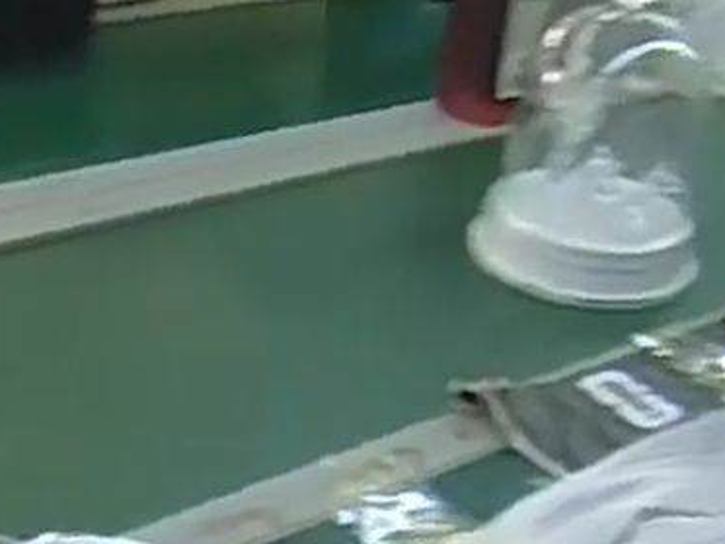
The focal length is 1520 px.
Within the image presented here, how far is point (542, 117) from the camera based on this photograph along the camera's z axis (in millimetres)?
1018

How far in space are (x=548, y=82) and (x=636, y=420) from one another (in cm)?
25.2

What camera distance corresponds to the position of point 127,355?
4.127ft

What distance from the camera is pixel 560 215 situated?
1017 millimetres

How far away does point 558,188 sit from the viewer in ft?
3.347

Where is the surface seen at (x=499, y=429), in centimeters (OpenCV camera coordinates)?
(7.5, 8.6, 82.9)

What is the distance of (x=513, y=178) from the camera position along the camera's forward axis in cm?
103.3

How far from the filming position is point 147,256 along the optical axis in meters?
1.245

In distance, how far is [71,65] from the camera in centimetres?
131.5

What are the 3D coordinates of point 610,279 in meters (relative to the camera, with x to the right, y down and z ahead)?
(0.168, 0.006, 1.031)

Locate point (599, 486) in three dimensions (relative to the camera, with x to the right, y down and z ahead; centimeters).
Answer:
(11.9, 10.8, 76.3)

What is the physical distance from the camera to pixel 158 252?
4.109 feet

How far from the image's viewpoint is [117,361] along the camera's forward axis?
4.119 ft

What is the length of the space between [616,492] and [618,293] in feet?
0.971
